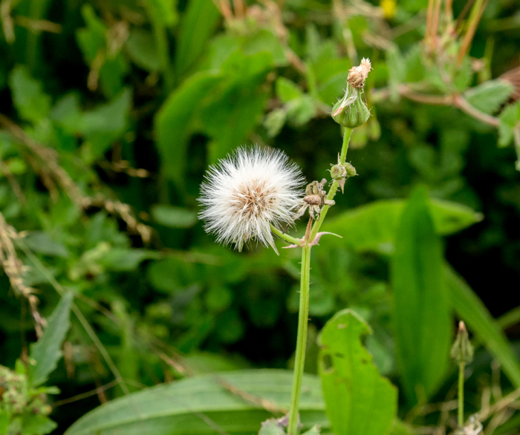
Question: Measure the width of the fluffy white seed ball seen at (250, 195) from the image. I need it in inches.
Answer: It measures about 1.2 inches.

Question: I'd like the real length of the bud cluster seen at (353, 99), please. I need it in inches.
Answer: Somewhere around 0.7 inches.

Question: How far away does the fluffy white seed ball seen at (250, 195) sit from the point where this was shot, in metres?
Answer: Maybe 0.209 metres.

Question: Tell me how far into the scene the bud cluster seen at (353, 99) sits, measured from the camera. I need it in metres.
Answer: I'd say 0.190 metres.

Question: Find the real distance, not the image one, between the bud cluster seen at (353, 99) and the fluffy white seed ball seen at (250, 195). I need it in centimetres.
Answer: Looks like 4.1 centimetres.

